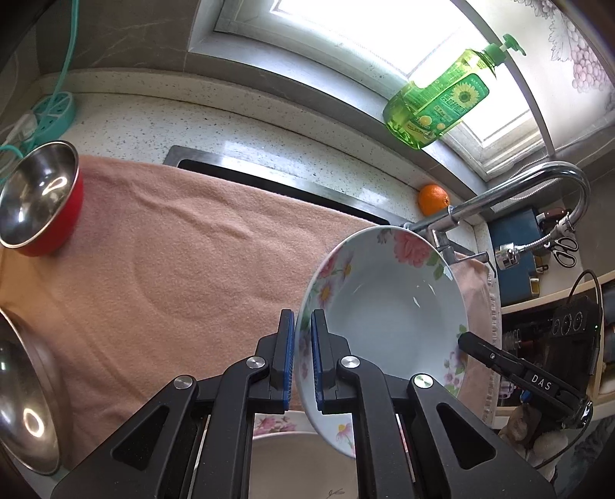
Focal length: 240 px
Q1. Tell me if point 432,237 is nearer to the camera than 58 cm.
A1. yes

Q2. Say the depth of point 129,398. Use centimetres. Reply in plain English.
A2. The estimated depth of point 129,398 from the camera is 13.3 cm.

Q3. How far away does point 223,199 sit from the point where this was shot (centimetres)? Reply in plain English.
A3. From the viewpoint of this photo, point 223,199 is 22.9 cm away.

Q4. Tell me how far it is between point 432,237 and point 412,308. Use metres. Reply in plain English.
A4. From point 432,237 to point 412,308 it is 0.200 m.

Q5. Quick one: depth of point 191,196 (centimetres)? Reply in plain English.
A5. From the viewpoint of this photo, point 191,196 is 21.6 cm away.

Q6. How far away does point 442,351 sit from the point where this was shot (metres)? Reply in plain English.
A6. The z-distance from the camera to point 442,351 is 0.178 m.

